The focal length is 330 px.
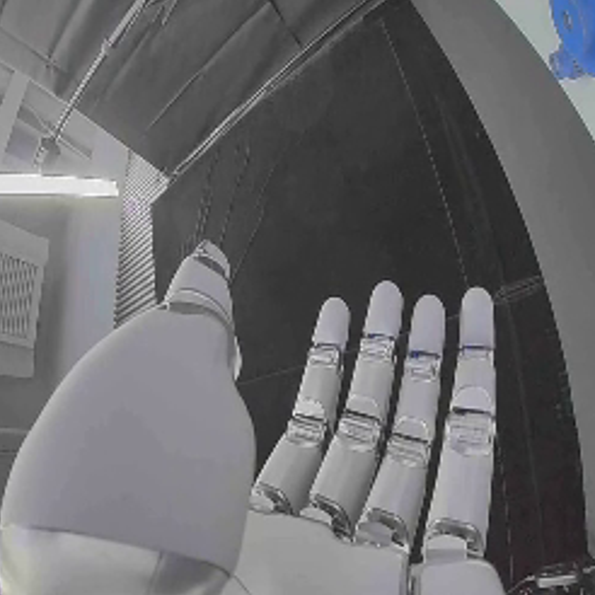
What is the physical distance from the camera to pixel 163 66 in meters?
1.15

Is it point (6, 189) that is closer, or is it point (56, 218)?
point (6, 189)

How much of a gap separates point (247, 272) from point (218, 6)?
79.7cm

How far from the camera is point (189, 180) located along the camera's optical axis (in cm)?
145.1

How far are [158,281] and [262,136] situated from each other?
726 millimetres

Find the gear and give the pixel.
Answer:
[579, 8]

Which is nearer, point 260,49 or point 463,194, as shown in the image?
point 463,194

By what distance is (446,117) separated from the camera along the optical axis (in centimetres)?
79.2

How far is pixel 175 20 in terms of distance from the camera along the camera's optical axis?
40.22 inches

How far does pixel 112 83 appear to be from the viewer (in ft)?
3.75

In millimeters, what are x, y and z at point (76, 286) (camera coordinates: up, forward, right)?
(80, 2015, -1559)

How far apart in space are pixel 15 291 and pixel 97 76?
1.47m

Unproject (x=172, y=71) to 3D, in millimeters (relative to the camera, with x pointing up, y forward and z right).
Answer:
(749, 1177, -474)

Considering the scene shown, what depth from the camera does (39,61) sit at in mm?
929

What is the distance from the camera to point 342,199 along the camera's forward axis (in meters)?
0.96

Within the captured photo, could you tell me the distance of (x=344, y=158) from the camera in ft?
3.20

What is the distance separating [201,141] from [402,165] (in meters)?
1.00

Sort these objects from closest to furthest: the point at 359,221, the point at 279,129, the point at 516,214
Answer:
1. the point at 516,214
2. the point at 359,221
3. the point at 279,129
